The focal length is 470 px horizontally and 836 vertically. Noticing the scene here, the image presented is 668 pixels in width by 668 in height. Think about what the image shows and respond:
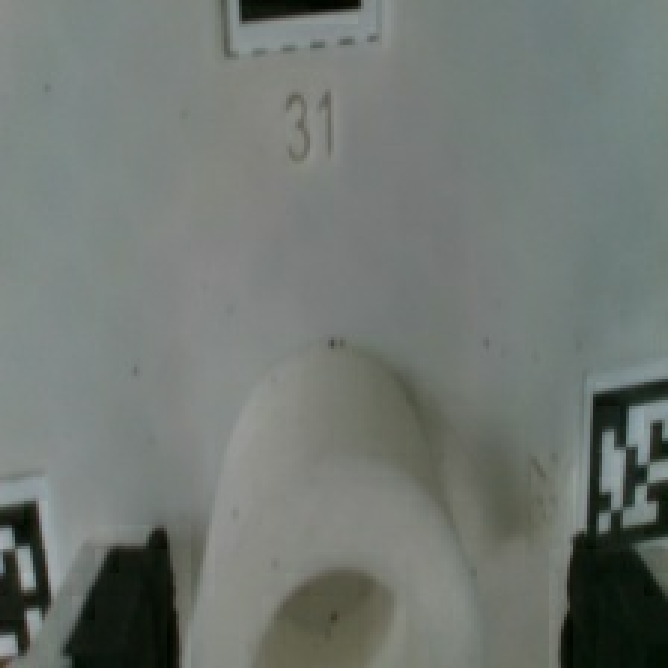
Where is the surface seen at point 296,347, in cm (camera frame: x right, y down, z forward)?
(-0.8, 0.2, 8.8)

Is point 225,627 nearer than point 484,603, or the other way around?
point 225,627

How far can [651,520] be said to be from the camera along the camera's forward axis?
100 mm

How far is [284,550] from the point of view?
6.5cm

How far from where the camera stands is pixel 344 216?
0.09 m

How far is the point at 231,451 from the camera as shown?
8.6 centimetres

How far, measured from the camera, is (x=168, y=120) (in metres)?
0.08

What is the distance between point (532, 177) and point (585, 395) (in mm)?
28

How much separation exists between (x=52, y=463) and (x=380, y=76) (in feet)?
0.23

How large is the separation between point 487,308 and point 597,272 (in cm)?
2.2

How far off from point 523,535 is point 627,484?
0.073 feet

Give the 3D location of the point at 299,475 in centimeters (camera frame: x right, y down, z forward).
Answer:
(-0.5, 1.2, 6.6)

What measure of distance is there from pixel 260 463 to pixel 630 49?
7.7cm

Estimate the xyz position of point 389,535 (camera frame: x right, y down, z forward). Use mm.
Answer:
(7, 16, 67)

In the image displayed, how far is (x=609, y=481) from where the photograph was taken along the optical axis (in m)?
0.10

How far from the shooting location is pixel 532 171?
8.7cm

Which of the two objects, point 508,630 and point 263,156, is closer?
point 263,156

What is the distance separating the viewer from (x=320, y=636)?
9.4 centimetres

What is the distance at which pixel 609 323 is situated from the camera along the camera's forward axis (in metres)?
0.09

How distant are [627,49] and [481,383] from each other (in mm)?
43
